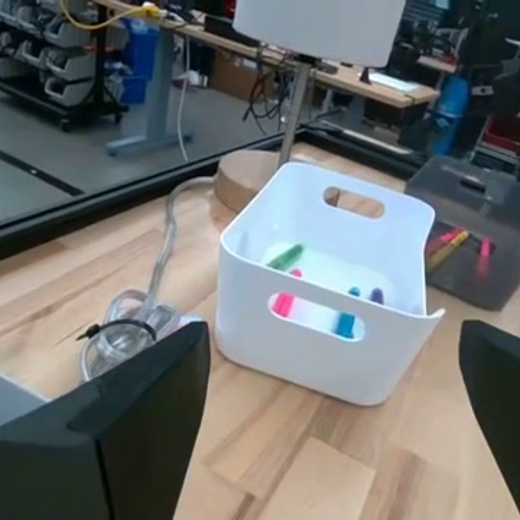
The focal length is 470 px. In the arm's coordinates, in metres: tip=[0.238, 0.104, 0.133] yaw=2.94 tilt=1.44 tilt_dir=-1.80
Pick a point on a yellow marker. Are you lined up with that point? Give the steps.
Yellow marker: at (448, 247)
Going straight down, the gripper lands: below the image
Error right in the image ≈ 0.157 m
Error up in the image ≈ 0.315 m
Image right, in the arm's axes = (cos(yaw), sin(yaw)) = (cos(2.94), sin(2.94)) = (-0.980, 0.200)
Image up, in the arm's axes = (-sin(yaw), cos(yaw)) = (-0.200, -0.980)
Move = error right · image right + error up · image up = 0.157 · (-0.980, 0.200) + 0.315 · (-0.200, -0.980) = (-0.217, -0.277) m
New position = tip + move = (0.238, 0.104) + (-0.217, -0.277) = (0.021, -0.173) m
Length of the move = √((-0.217)² + (-0.277)²) = 0.352 m
Lined up (within 0.02 m)? 0.352 ≥ 0.02, so no
